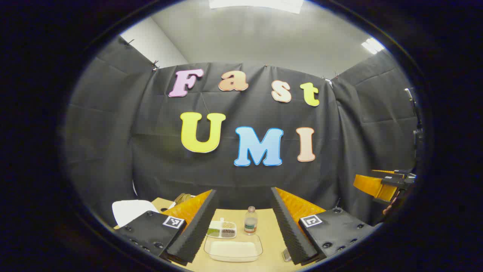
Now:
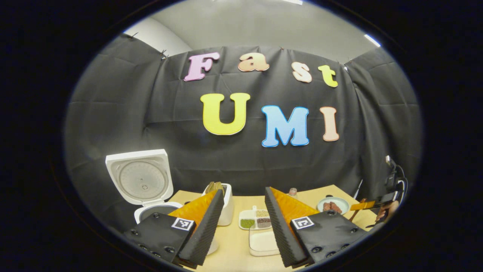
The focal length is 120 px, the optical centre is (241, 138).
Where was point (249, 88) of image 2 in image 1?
[226, 108]
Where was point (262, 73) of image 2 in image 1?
[240, 93]
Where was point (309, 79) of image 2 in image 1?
[288, 99]
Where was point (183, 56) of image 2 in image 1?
[172, 69]
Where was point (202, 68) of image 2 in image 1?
[186, 85]
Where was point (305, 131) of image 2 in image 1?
[278, 152]
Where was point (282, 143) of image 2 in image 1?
[254, 163]
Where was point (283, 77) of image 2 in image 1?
[261, 97]
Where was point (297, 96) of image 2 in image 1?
[273, 117]
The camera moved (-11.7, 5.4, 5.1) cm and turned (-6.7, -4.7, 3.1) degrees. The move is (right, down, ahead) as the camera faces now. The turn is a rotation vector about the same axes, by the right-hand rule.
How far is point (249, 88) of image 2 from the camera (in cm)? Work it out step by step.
Same point in image 1: (226, 108)
Lens distortion: too large to triangulate
Estimated depth ≈ 80.5 cm
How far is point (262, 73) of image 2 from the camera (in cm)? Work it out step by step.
Same point in image 1: (240, 93)
Lens distortion: too large to triangulate
Estimated depth ≈ 79.3 cm
